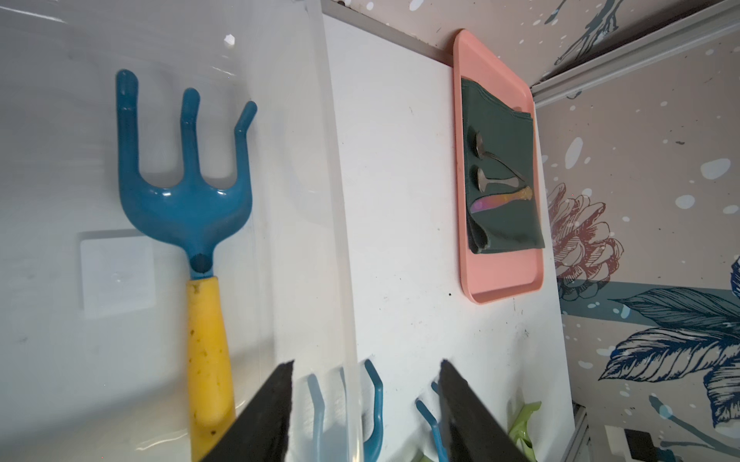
Is the rake at (187,208) beyond where the jaws end up after a 20 cm advance along their pointing direction?
Answer: no
What planar nudge makes the fingers point straight at the rake at (187,208)? (in cm) Reply in plain English.
Answer: 11.1 cm to the left and 2.4 cm up, then it's aligned.
